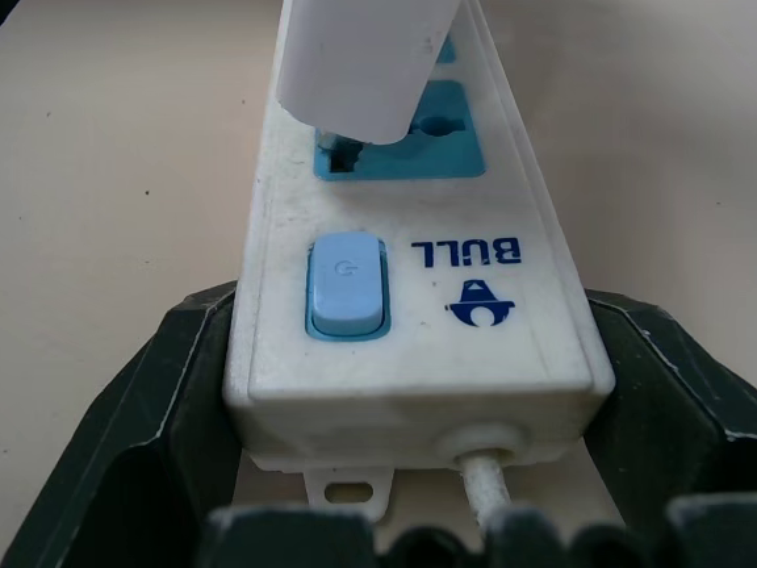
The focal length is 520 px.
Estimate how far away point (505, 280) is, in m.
0.08
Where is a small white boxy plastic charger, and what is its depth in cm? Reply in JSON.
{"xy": [413, 330], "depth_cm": 7.6}
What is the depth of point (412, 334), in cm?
7.6
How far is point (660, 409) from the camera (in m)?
0.07
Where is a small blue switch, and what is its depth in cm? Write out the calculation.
Pixel: (346, 264)
Edges: (310, 284), (381, 284)
Size in the image = 381 - 310 = 71 px
Actual size ≈ 1.1 cm
Depth = focal length * actual size / size in the image = 520 * 1.1 / 71 = 8.1 cm
